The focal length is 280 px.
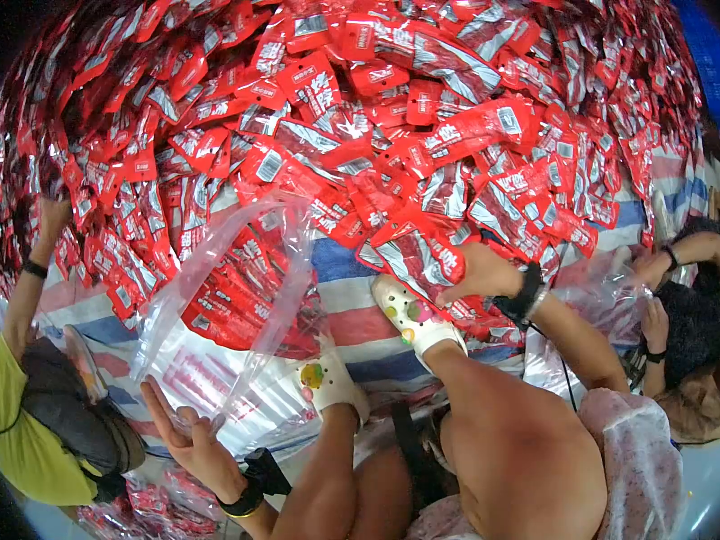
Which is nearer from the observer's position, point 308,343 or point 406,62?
point 406,62

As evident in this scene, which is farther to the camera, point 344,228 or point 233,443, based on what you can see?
point 233,443

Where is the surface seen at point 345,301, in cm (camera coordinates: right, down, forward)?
(-2.7, 5.9, 51.0)

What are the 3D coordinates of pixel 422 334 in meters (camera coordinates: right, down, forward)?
(0.103, 0.106, 0.440)

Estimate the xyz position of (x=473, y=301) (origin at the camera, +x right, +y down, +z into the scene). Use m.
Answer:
(0.166, 0.047, 0.381)

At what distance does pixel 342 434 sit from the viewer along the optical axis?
1.282ft

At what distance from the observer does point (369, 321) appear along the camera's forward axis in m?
0.52

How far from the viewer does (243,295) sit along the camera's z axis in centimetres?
41.1

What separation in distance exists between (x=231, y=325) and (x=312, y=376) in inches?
6.21

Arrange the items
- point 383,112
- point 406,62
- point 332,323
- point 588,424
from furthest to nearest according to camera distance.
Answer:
point 332,323 > point 383,112 > point 406,62 > point 588,424

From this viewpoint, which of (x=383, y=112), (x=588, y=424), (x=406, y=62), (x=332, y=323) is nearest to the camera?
(x=588, y=424)

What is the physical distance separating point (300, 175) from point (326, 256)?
0.15m

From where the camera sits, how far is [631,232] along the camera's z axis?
0.54 metres

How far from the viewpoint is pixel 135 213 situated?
37.5 centimetres

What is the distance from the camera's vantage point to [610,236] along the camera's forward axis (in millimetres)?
531

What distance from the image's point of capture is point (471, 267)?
0.33 m

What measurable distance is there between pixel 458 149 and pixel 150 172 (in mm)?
505

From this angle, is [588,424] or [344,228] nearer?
[588,424]

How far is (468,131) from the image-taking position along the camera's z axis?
36.5cm

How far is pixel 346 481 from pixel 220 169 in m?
0.50

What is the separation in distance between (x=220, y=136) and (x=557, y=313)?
0.54 metres

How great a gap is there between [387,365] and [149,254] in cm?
54.0

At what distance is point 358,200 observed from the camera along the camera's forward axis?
421 mm
